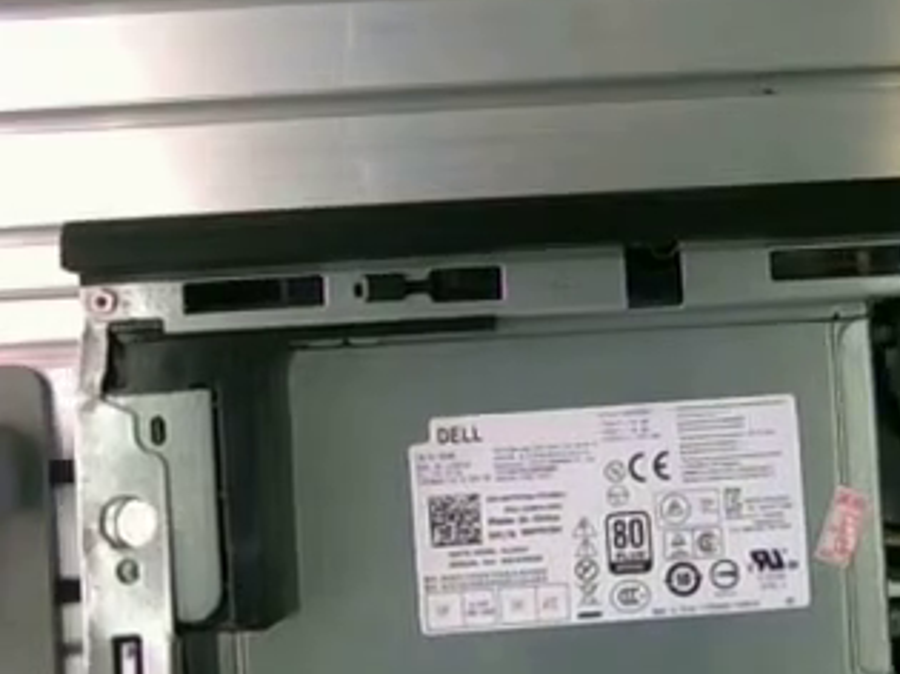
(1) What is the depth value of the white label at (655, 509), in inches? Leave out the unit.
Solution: 8.8
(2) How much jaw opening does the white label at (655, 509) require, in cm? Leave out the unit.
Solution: 4.2
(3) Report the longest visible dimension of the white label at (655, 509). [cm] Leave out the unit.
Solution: 7.7
